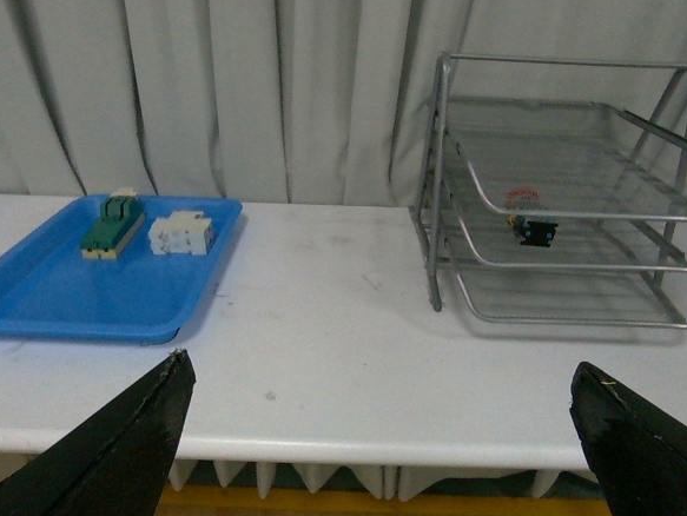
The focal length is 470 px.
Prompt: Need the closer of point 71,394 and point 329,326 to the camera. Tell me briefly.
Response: It looks like point 71,394 is nearer.

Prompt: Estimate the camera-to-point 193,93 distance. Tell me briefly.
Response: Estimated at 659 millimetres.

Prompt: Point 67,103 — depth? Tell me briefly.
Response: About 670 millimetres from the camera.

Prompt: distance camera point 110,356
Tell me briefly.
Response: It's 464 millimetres away.

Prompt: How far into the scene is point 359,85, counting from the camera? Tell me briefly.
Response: 646 millimetres.

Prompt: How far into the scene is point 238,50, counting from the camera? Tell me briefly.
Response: Its depth is about 623 millimetres.

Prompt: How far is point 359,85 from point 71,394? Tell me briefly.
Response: My estimate is 505 millimetres.

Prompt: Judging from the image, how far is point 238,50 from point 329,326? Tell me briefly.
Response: About 390 millimetres.

